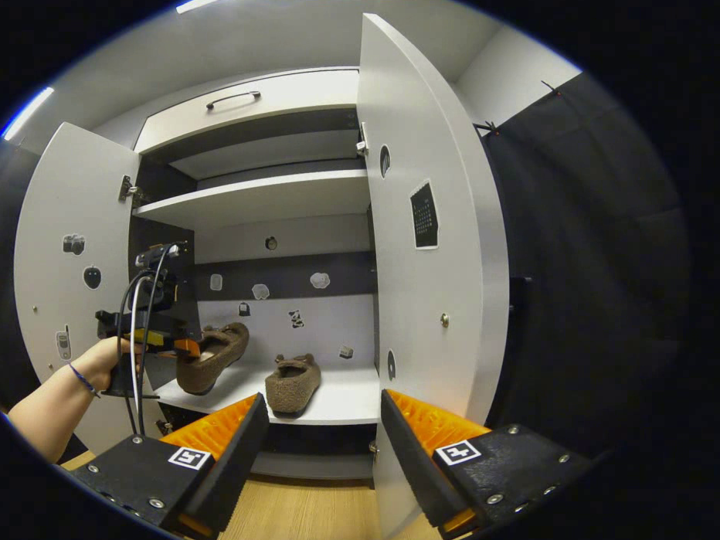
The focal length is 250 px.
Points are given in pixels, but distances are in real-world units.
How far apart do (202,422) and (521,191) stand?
47.87 inches

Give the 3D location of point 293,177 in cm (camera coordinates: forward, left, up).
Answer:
(41.7, 11.7, 19.6)

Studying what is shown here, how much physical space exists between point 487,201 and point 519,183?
108.9 centimetres

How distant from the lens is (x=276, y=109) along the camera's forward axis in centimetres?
38.6

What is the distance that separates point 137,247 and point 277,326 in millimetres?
440

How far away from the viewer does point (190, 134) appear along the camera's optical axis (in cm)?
37.7

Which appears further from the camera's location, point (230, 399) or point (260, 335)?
point (260, 335)

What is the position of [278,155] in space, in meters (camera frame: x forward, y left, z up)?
(0.606, 0.216, 0.371)

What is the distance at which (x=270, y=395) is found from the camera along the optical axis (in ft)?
1.192

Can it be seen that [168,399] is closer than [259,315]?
Yes

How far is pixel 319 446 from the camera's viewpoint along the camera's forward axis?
0.467 m

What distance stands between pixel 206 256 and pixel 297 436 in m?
0.644

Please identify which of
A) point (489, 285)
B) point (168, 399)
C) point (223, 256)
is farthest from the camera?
point (223, 256)

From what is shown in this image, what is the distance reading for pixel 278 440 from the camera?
0.471m

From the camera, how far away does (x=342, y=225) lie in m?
0.671

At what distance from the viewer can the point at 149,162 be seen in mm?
395

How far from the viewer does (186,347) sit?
32.9cm

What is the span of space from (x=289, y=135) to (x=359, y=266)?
0.431 meters

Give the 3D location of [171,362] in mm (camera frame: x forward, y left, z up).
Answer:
(446, 464, -266)

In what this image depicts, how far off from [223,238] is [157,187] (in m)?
0.266

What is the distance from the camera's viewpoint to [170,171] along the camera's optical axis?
1.612 ft

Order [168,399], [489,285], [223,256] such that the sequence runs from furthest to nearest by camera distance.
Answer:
[223,256] → [168,399] → [489,285]

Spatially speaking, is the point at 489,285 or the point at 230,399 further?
the point at 230,399
